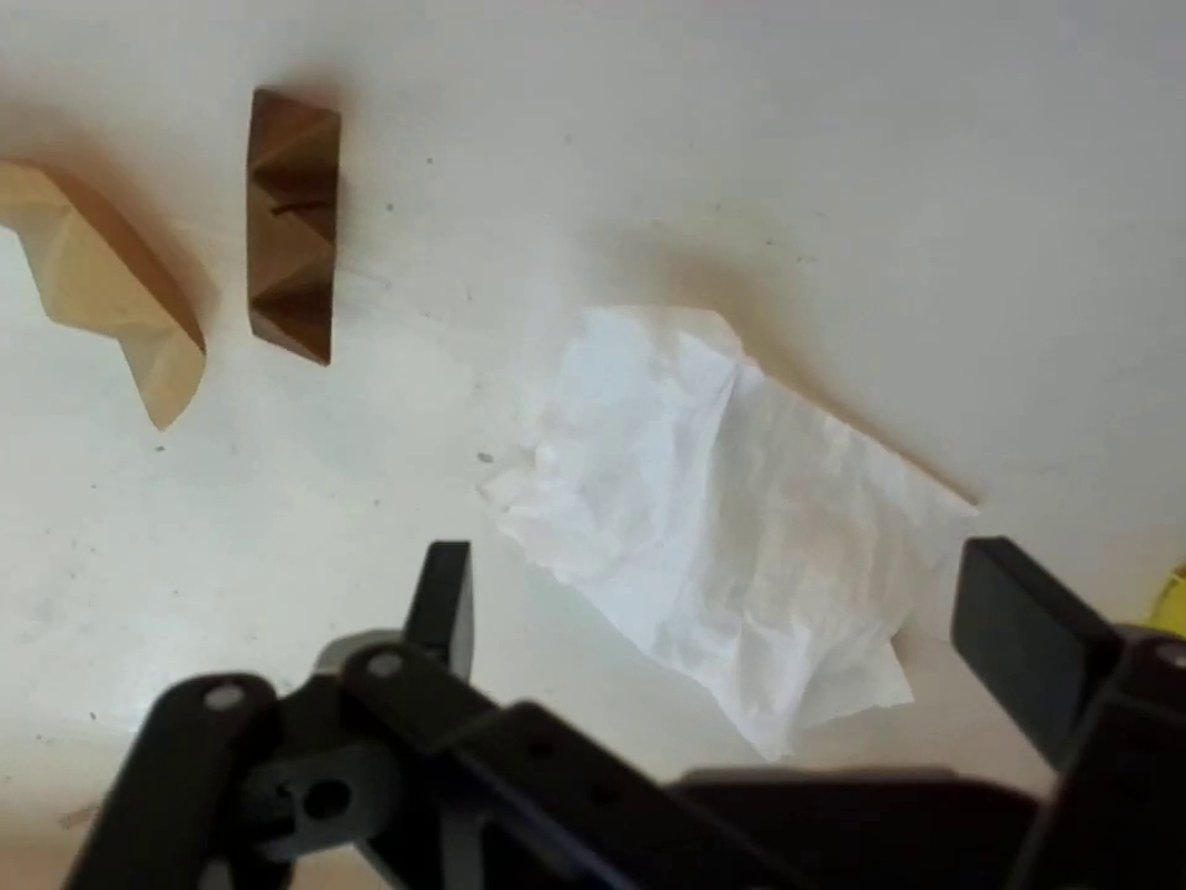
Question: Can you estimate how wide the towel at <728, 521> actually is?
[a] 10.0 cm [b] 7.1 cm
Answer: a

